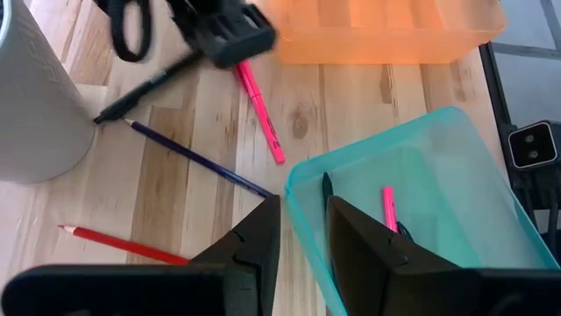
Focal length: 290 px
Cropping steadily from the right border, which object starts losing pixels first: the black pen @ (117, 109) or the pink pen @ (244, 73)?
the pink pen
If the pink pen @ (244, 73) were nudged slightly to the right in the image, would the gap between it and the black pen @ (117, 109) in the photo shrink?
no
